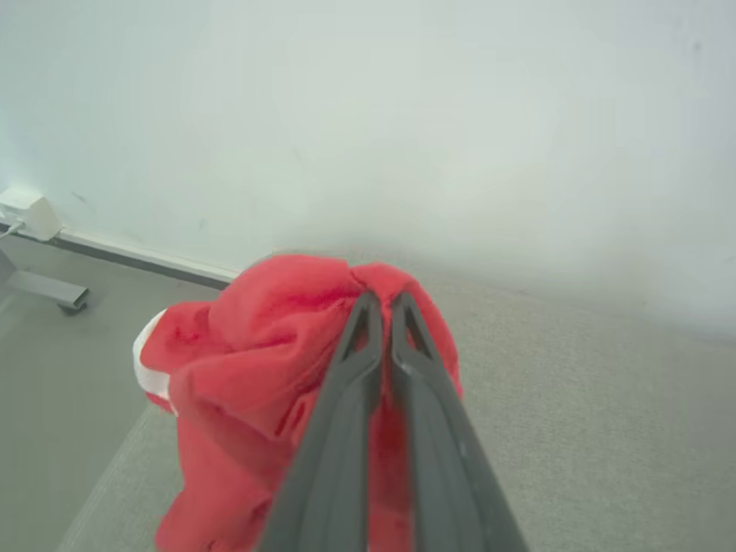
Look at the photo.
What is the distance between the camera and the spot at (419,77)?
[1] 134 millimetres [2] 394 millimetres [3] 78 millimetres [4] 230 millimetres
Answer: [2]
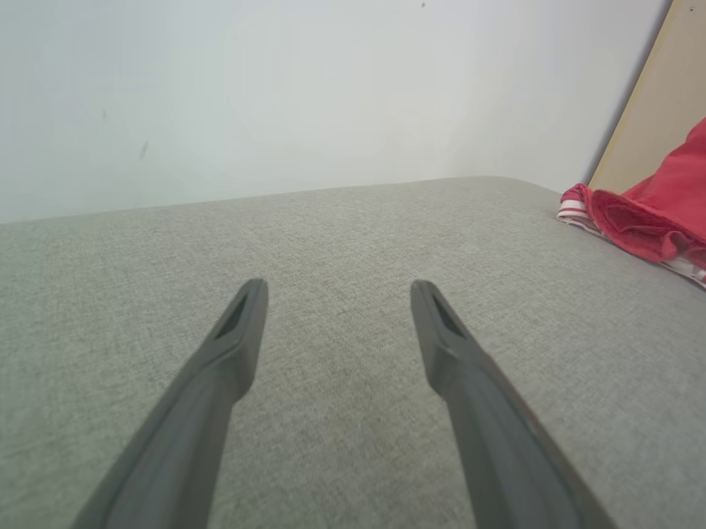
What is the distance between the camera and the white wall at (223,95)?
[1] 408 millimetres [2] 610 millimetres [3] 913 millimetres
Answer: [1]
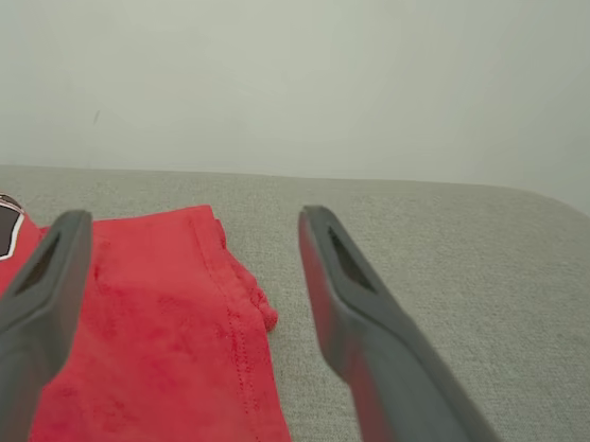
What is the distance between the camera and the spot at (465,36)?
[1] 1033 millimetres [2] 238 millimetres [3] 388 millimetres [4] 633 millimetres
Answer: [4]
